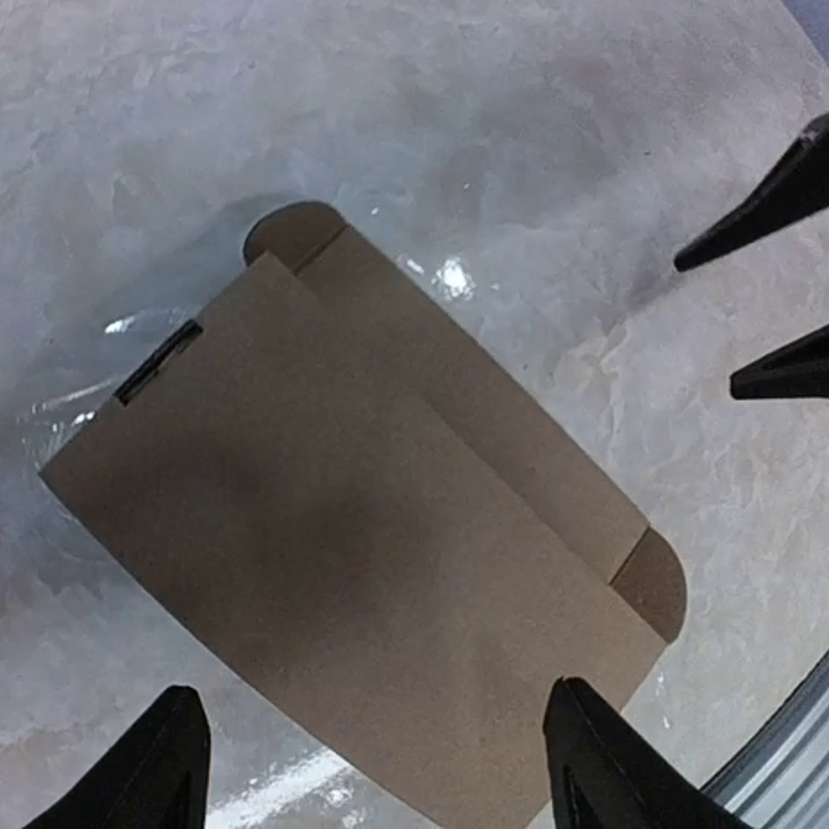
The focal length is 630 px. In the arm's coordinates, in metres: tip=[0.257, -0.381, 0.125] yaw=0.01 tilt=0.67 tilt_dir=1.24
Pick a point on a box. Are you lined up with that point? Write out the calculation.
Box: at (322, 476)
Where the gripper would land if lowered vertically: (307, 636)
Gap right in the picture ≈ 0.005 m
Gap up in the picture ≈ 0.044 m
Picture right, in the arm's axes = (cos(yaw), sin(yaw)) = (cos(0.01), sin(0.01)) = (1.000, 0.010)
Picture up, in the arm's axes = (-sin(yaw), cos(yaw)) = (-0.010, 1.000)
Move = gap right · picture right + gap up · picture up = 0.005 · (1.000, 0.010) + 0.044 · (-0.010, 1.000) = (0.005, 0.044) m
New position = tip + move = (0.257, -0.381) + (0.005, 0.044) = (0.262, -0.337) m
Distance to move = √(0.005² + 0.044²) = 0.044 m
Lined up (within 0.02 m)? 0.044 ≥ 0.02, so no
